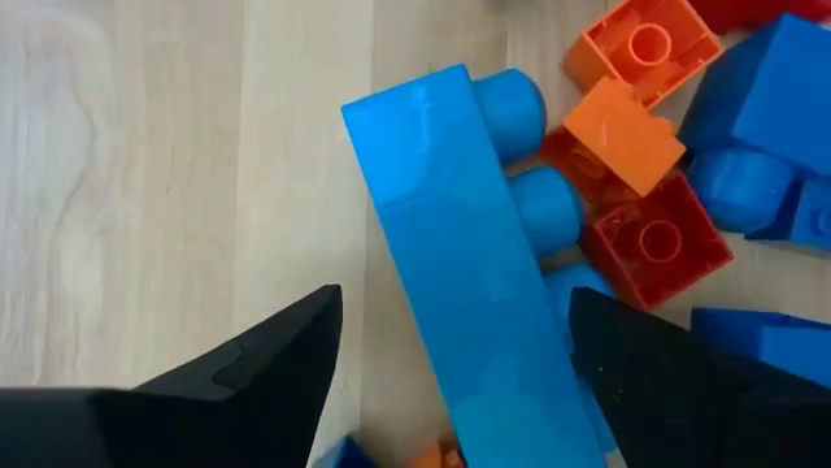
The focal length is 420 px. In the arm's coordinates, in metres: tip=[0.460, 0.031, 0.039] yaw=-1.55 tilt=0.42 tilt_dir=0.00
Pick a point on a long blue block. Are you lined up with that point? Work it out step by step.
Long blue block: at (755, 129)
Where the gripper would land: (457, 311)
Gap right in the picture: about 0.083 m
Gap up in the picture: about 0.049 m
Picture right, in the arm's axes = (cos(yaw), sin(yaw)) = (cos(-1.55), sin(-1.55)) = (0.021, -1.000)
Picture up, in the arm's axes = (-sin(yaw), cos(yaw)) = (1.000, 0.021)
Move = gap right * picture right + gap up * picture up = 0.083 * (0.021, -1.000) + 0.049 * (1.000, 0.021) = (0.051, -0.082) m
Target = tip + move = (0.460, 0.031) + (0.051, -0.082) = (0.511, -0.051) m
Distance to move = sqrt(0.051^2 + (-0.082)^2) = 0.097 m
Lined up (within 0.02 m)? 0.097 >= 0.02, so no
